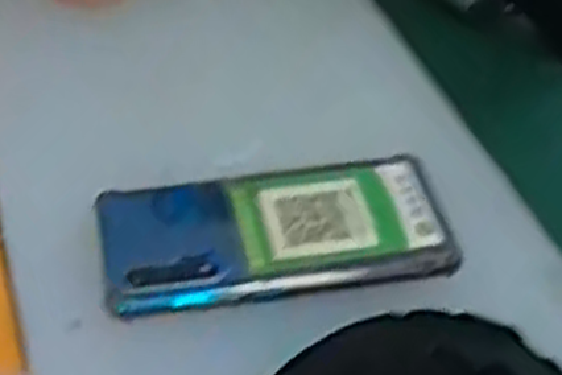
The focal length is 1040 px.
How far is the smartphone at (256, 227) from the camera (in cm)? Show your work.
Edges: (100, 256), (443, 215)
Actual size across the line of sight ~ 15.6 cm
Apparent size = sqrt((443 - 100)**2 + (256 - 215)**2) = 345 px
Distance = focal length * actual size / apparent size = 1040 * 15.6 / 345 = 47.0 cm
